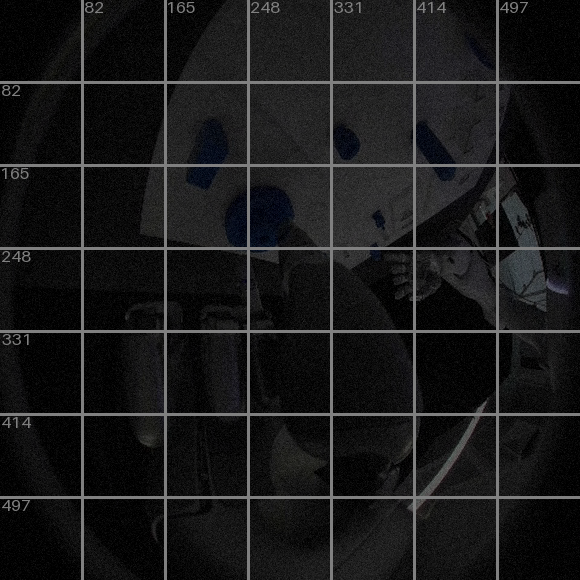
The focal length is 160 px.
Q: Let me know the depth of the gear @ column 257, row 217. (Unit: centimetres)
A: 11.7 centimetres
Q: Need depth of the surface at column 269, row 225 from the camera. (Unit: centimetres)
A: 12.1 centimetres
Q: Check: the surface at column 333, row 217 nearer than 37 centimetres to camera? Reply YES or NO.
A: YES
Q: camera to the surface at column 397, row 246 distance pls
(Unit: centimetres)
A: 35.6 centimetres
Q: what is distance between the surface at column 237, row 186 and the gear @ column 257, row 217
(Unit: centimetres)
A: 2.5 centimetres
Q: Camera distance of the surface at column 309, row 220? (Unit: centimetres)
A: 17.1 centimetres
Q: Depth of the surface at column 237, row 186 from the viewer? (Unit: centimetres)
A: 10.8 centimetres
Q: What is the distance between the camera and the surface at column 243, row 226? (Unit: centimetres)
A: 12.2 centimetres
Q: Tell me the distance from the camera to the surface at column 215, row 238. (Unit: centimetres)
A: 14.6 centimetres
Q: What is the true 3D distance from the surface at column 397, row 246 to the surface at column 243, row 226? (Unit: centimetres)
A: 39.8 centimetres
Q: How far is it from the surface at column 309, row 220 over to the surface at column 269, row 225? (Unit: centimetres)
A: 6.7 centimetres
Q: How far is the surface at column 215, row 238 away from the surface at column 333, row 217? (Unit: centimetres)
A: 13.3 centimetres
